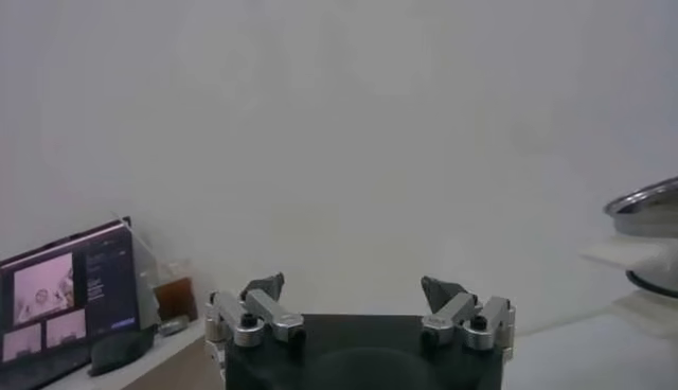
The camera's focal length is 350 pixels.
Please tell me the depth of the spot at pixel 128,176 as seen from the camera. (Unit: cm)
81.1 cm.

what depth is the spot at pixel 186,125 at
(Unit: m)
0.779 m.

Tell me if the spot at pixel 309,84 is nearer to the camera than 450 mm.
No.

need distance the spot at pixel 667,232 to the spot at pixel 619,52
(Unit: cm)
50.1 cm.

